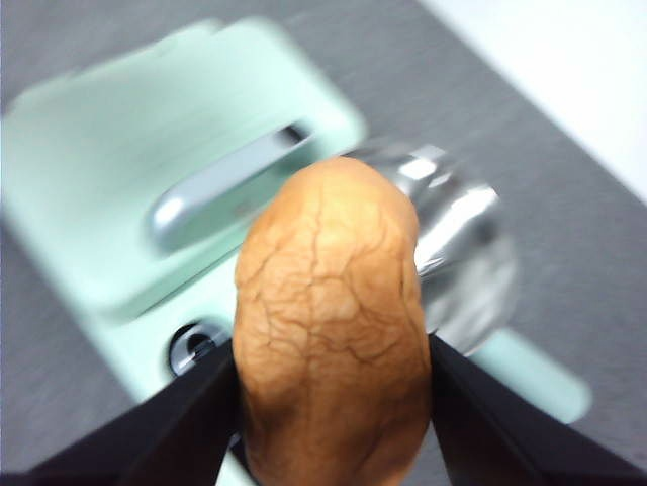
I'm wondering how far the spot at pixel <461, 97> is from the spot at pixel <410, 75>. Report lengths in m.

The distance is about 0.070 meters.

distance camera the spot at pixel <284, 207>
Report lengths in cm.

I'd estimate 10.9 centimeters.

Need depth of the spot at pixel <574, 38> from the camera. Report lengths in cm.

That's 53.8 centimeters.

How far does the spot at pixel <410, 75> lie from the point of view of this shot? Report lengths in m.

Its depth is about 0.570 meters.

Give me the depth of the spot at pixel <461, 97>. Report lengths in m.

The spot at pixel <461, 97> sits about 0.575 meters away.

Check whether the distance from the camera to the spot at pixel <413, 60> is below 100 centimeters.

Yes.

